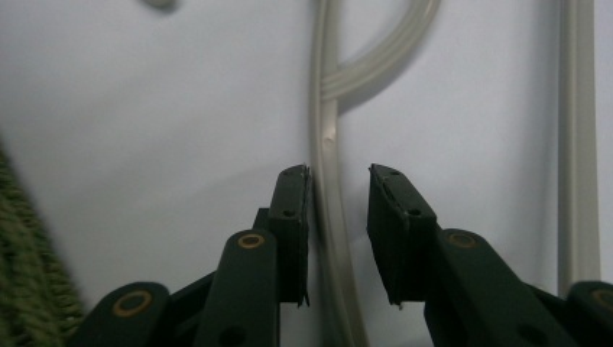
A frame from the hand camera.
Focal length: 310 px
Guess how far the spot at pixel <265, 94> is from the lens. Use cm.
12.2 cm from the camera.
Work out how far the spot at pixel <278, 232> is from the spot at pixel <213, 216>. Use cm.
I get 5.0 cm.
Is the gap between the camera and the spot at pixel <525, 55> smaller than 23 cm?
yes
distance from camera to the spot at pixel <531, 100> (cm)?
About 12.0 cm.
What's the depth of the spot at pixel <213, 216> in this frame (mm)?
Maybe 112 mm.
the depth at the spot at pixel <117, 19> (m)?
Approximately 0.129 m.
